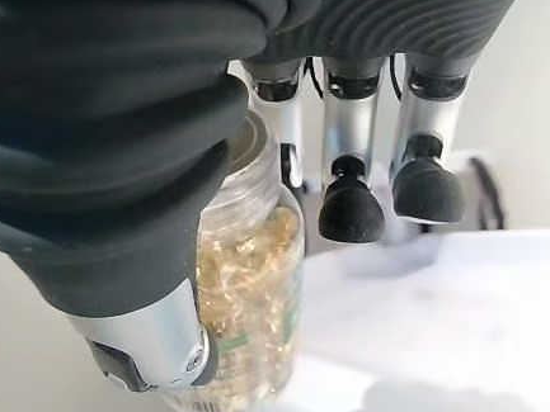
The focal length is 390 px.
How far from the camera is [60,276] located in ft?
0.224

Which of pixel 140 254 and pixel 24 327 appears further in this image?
pixel 24 327

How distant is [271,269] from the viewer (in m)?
0.128

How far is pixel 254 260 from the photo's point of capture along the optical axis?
0.127m

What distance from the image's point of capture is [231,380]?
138mm

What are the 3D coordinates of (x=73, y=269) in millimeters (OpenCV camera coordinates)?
(-33, 11, 67)

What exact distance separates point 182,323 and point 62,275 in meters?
0.031

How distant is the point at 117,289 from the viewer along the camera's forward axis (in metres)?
0.073

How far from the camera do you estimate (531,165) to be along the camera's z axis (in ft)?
2.333

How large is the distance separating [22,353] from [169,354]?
595 millimetres

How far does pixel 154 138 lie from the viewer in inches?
2.24

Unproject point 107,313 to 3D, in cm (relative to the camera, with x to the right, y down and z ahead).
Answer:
(-3.2, 2.1, 7.7)

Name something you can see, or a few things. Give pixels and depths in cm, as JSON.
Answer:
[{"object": "bottle", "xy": [241, 302], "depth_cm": 12.9}]

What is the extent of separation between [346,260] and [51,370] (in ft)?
1.549

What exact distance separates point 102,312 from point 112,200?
0.027 metres

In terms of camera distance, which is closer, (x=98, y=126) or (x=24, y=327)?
(x=98, y=126)

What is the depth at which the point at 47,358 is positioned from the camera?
0.576 m
